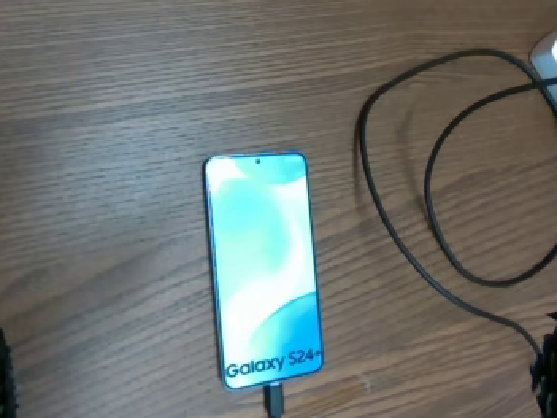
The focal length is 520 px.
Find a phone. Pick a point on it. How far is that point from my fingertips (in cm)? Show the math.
Where the fingertips would meet: at (256, 355), depth: about 9.5 cm
Phone: at (254, 181), depth: about 35.9 cm
Ahead = object depth - fingertip depth = 35.9 - 9.5 = 26.4 cm
Right of the fingertips: about -0.4 cm
Down from the fingertips: about -2.7 cm
Straight-line distance = sqrt(ahead^2 + right^2 + down^2) = sqrt(26.4^2 + (-0.4)^2 + (-2.7)^2) = 26.5 cm
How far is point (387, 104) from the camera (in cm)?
41.2
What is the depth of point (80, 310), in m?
0.32
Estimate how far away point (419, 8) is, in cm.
42.8
